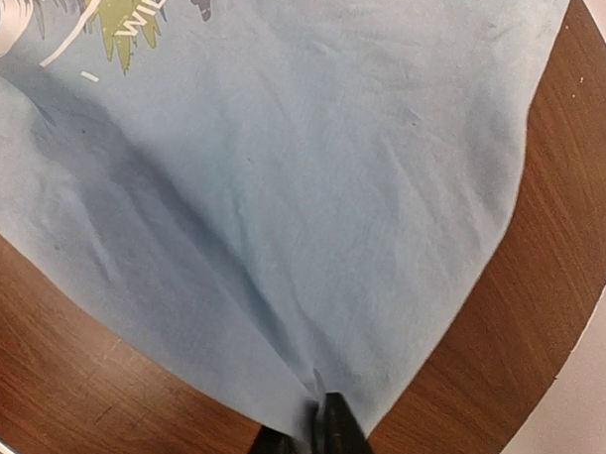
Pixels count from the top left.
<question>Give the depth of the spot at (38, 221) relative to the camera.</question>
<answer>12.8 centimeters.</answer>
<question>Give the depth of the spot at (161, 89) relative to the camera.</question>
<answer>14.4 centimeters.</answer>
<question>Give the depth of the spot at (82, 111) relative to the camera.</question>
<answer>13.5 centimeters.</answer>
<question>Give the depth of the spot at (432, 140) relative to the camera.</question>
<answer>18.7 centimeters.</answer>
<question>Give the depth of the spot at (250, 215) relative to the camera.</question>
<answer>16.3 centimeters.</answer>
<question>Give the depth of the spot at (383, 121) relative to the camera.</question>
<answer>17.8 centimeters.</answer>
